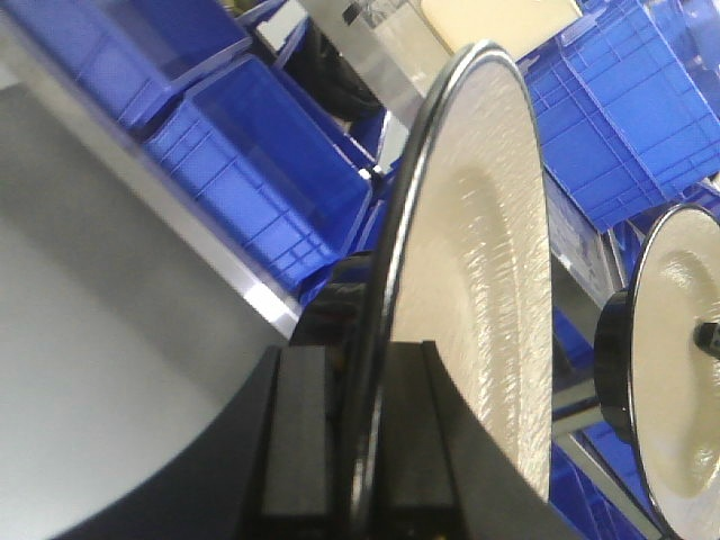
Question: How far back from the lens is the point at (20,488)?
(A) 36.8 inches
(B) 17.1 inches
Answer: A

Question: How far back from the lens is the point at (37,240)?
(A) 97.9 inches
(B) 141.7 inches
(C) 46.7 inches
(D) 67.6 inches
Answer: C

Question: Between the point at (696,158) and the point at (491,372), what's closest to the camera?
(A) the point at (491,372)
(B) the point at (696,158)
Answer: A

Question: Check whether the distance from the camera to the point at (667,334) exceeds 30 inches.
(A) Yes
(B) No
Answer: B

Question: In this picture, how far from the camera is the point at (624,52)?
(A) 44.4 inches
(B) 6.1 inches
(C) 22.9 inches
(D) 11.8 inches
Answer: A

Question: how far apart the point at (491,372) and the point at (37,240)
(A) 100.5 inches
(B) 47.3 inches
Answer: B

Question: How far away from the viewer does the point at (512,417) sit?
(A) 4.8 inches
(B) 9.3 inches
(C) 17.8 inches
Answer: B

